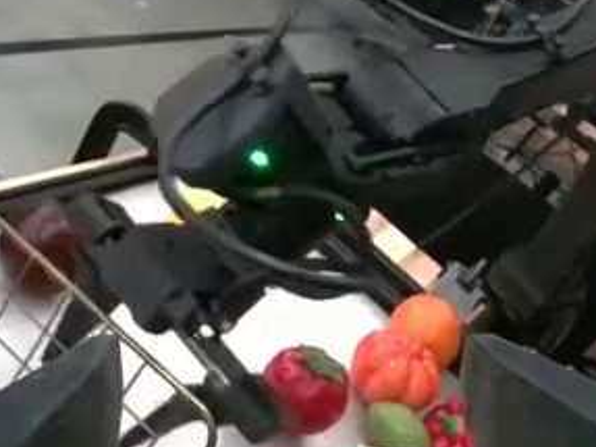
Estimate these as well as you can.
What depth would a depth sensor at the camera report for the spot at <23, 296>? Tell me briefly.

It's roughly 48.6 centimetres from the lens.

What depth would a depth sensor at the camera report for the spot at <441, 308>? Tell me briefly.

It's roughly 67.7 centimetres from the lens.

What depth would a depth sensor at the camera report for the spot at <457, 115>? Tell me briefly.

It's roughly 36.6 centimetres from the lens.

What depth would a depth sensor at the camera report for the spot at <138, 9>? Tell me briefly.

It's roughly 330.1 centimetres from the lens.

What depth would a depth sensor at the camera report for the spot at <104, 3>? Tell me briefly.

It's roughly 315.3 centimetres from the lens.

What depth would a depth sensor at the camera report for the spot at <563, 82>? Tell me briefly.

It's roughly 41.0 centimetres from the lens.

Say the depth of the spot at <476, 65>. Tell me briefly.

Somewhere near 39.2 centimetres.

